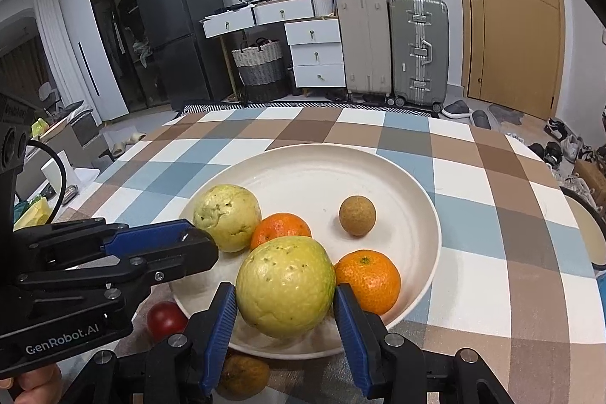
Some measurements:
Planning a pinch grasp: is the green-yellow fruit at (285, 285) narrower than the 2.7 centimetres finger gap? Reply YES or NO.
NO
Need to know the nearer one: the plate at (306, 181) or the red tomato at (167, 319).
the red tomato
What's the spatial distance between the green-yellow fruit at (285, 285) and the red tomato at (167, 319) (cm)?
8.6 centimetres
